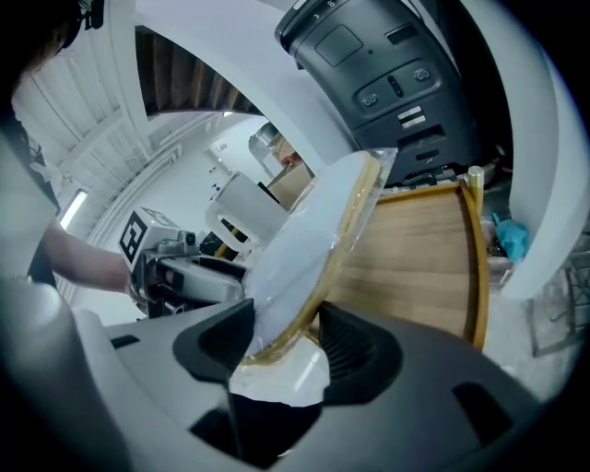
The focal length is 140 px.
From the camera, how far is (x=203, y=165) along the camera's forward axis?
267.1 cm

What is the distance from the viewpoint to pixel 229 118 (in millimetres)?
2828

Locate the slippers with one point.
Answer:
(308, 241)

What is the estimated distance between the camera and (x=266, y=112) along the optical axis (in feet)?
1.72

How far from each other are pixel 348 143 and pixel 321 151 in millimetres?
334

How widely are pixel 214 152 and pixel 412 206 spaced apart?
3773 mm

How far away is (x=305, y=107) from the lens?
57.9 cm

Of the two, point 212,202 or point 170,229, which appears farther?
point 212,202

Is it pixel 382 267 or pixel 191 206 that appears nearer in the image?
pixel 382 267

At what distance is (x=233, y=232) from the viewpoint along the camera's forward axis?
1.867 feet

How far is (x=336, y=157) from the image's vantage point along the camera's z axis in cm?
69.2

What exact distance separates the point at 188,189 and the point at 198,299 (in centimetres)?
336.4

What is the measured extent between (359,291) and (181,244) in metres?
0.27

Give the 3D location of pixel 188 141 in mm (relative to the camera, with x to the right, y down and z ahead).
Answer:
(-2324, -2182, 2425)

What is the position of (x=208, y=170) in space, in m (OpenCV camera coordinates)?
(-1.829, -1.500, 2.736)

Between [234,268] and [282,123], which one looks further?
[282,123]

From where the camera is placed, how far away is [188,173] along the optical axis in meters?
2.52

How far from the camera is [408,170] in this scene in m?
0.49
